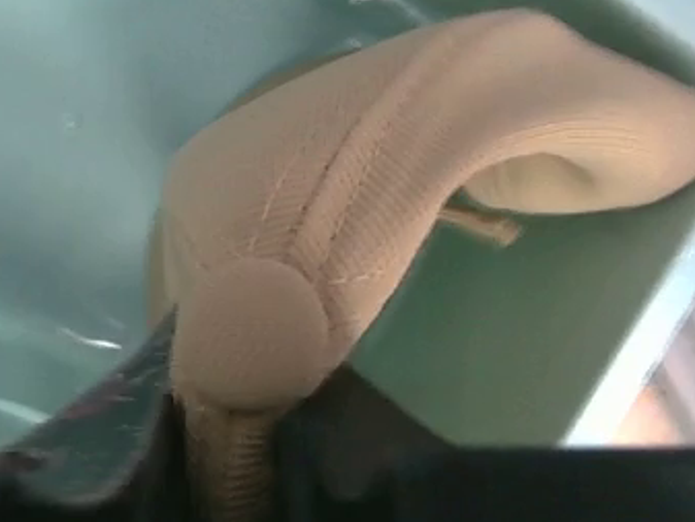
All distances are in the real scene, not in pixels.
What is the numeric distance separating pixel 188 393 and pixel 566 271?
167 millimetres

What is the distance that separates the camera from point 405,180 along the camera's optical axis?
0.356 feet

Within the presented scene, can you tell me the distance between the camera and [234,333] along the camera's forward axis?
0.297 ft

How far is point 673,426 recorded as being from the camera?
41.1cm

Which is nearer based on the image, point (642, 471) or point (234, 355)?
point (642, 471)

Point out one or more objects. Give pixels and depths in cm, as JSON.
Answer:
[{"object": "tan cap", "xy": [427, 135], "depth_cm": 11.3}]

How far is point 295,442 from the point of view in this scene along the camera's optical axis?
8.4cm

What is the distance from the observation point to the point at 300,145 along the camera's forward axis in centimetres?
11.0

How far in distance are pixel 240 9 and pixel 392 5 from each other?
0.054m

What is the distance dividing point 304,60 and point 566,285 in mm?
124

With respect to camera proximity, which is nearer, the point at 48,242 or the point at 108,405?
the point at 108,405

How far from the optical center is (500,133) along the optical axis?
0.122 m

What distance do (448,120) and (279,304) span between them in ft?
0.136

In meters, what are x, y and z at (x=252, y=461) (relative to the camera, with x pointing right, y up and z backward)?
(-0.011, -0.022, -0.091)

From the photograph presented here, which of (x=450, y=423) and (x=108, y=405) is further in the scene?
(x=450, y=423)

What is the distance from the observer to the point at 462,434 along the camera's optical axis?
0.247m

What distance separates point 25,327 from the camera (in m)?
0.296

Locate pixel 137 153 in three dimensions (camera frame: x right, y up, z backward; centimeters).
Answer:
(-7.8, 4.0, -29.1)
